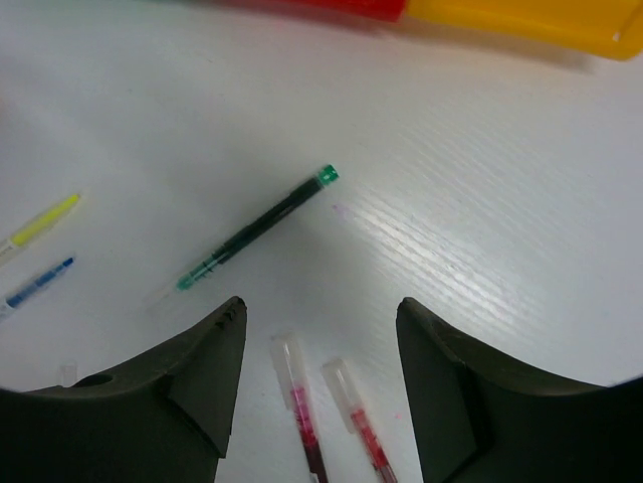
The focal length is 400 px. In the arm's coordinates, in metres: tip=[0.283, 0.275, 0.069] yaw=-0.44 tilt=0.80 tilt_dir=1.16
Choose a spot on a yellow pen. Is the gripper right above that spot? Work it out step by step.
Yellow pen: pixel (45, 220)
Spot straight below the gripper: (326, 278)
Gap right in the image ≈ -0.166 m
Gap up in the image ≈ 0.036 m
Image right, in the arm's axes = (cos(yaw), sin(yaw)) = (cos(-0.44), sin(-0.44)) = (0.905, -0.426)
Image up, in the arm's axes = (-sin(yaw), cos(yaw)) = (0.426, 0.905)
Move = gap right × image right + gap up × image up = -0.166 × (0.905, -0.426) + 0.036 × (0.426, 0.905) = (-0.135, 0.103) m
New position = tip + move = (0.283, 0.275) + (-0.135, 0.103) = (0.148, 0.378) m
Distance to move = √((-0.135)² + 0.103²) = 0.170 m
Lined up (within 0.02 m)? 0.170 ≥ 0.02, so no
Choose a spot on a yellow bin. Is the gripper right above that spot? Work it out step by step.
Yellow bin: pixel (601, 27)
Spot straight below the gripper: (326, 278)
Gap right in the image ≈ 0.133 m
Gap up in the image ≈ 0.124 m
Image right, in the arm's axes = (cos(yaw), sin(yaw)) = (cos(-0.44), sin(-0.44)) = (0.905, -0.426)
Image up, in the arm's axes = (-sin(yaw), cos(yaw)) = (0.426, 0.905)
Move = gap right × image right + gap up × image up = 0.133 × (0.905, -0.426) + 0.124 × (0.426, 0.905) = (0.173, 0.056) m
New position = tip + move = (0.283, 0.275) + (0.173, 0.056) = (0.456, 0.331) m
Distance to move = √(0.173² + 0.056²) = 0.182 m
Lined up (within 0.02 m)? 0.182 ≥ 0.02, so no
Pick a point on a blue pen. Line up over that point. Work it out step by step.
Blue pen: pixel (30, 289)
Spot straight below the gripper: (326, 278)
Gap right in the image ≈ -0.178 m
Gap up in the image ≈ -0.005 m
Image right, in the arm's axes = (cos(yaw), sin(yaw)) = (cos(-0.44), sin(-0.44)) = (0.905, -0.426)
Image up, in the arm's axes = (-sin(yaw), cos(yaw)) = (0.426, 0.905)
Move = gap right × image right + gap up × image up = -0.178 × (0.905, -0.426) + (-0.005) × (0.426, 0.905) = (-0.163, 0.071) m
New position = tip + move = (0.283, 0.275) + (-0.163, 0.071) = (0.120, 0.346) m
Distance to move = √((-0.163)² + 0.071²) = 0.178 m
Lined up to begin with (within 0.02 m)? 0.178 ≥ 0.02, so no
